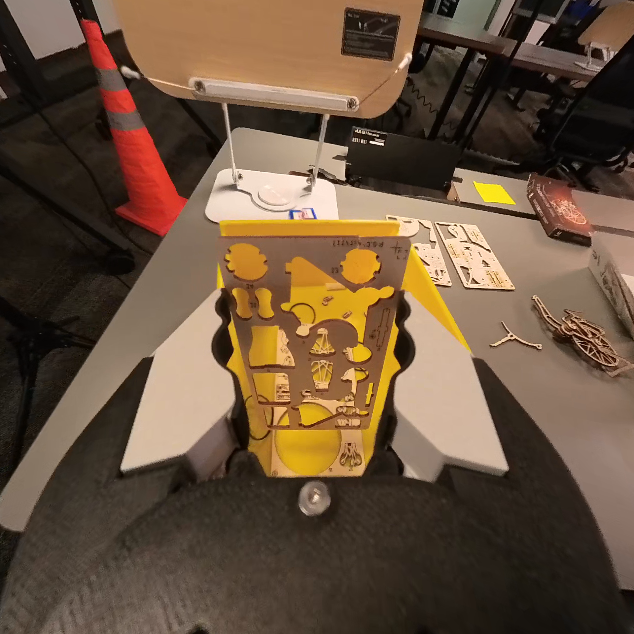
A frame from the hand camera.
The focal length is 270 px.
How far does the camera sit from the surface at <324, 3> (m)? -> 0.304 m from the camera.
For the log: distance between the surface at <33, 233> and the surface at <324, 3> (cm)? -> approx 160.3 cm
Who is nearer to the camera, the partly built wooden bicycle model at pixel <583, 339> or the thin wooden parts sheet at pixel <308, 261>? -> It looks like the thin wooden parts sheet is nearer.
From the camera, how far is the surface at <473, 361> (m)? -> 0.088 m from the camera.
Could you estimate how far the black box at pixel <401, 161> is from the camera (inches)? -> 24.0 in from the camera.
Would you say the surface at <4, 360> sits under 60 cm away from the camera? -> No.
